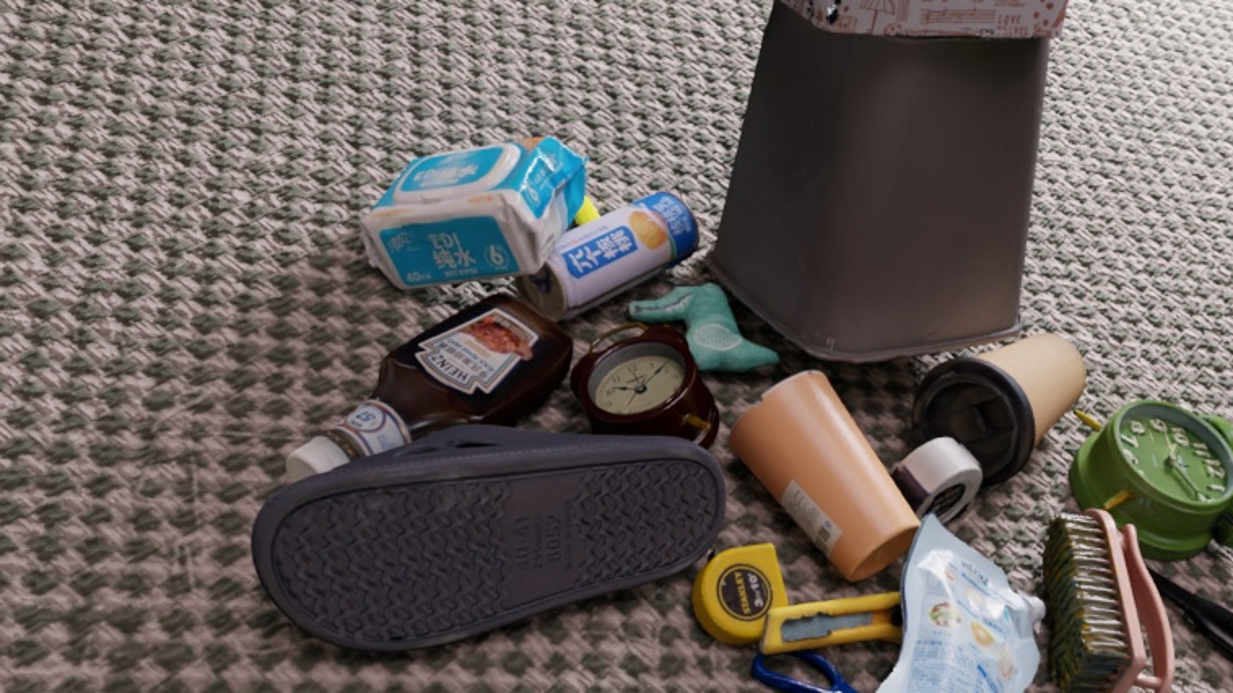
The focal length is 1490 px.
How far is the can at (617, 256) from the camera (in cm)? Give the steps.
Edges: (522, 298), (691, 211)
True size across the line of sight ~ 13.2 cm
Size in pixels = sqrt((691 - 522)**2 + (298 - 211)**2) = 190 px
Distance = focal length * true size / size in pixels = 1490 * 13.2 / 190 = 103.5 cm
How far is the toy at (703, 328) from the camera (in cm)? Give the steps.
Edges: (628, 305), (778, 360)
True size across the line of sight ~ 11.1 cm
Size in pixels = sqrt((778 - 628)**2 + (360 - 305)**2) = 160 px
Distance = focal length * true size / size in pixels = 1490 * 11.1 / 160 = 103.4 cm
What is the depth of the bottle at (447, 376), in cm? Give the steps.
Edges: (288, 479), (566, 332)
True size across the line of sight ~ 19.1 cm
Size in pixels = sqrt((566 - 288)**2 + (479 - 332)**2) = 314 px
Distance = focal length * true size / size in pixels = 1490 * 19.1 / 314 = 90.6 cm
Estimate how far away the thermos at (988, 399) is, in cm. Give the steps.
Edges: (1082, 356), (982, 479)
True size across the line of sight ~ 11.2 cm
Size in pixels = sqrt((1082 - 982)**2 + (479 - 356)**2) = 159 px
Distance = focal length * true size / size in pixels = 1490 * 11.2 / 159 = 105.0 cm
